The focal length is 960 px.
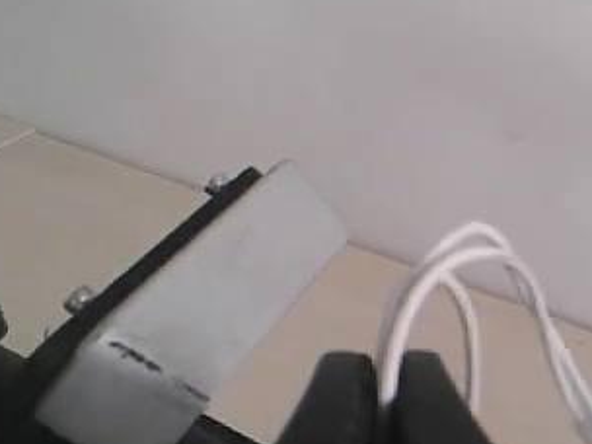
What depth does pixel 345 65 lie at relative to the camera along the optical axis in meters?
0.642

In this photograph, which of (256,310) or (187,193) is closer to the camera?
(256,310)

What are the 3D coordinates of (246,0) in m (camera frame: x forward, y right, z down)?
(0.674, -0.035, -0.156)

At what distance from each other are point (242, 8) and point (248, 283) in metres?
0.515

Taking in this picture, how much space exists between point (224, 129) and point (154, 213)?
0.095 metres

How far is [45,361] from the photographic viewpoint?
187 millimetres

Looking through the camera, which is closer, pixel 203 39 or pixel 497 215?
pixel 497 215

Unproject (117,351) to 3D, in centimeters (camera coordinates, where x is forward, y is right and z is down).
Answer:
(17.9, -3.2, 2.3)

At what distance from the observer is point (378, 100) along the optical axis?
0.638m

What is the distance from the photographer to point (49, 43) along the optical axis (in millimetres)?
867

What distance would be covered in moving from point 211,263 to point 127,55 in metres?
0.638

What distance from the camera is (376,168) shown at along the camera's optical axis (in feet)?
2.206

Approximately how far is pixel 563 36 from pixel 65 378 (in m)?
0.412

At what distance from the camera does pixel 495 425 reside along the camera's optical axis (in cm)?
55.4

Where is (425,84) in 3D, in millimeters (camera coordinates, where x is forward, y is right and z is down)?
(605, 83, -88)

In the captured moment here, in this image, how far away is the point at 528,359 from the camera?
595 millimetres

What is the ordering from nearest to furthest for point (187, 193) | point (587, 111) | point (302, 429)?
point (302, 429) < point (587, 111) < point (187, 193)

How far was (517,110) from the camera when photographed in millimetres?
568

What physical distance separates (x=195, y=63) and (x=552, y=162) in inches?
12.01

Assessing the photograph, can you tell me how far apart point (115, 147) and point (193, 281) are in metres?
0.714

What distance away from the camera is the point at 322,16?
24.93 inches

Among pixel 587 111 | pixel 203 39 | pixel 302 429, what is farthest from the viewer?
pixel 203 39
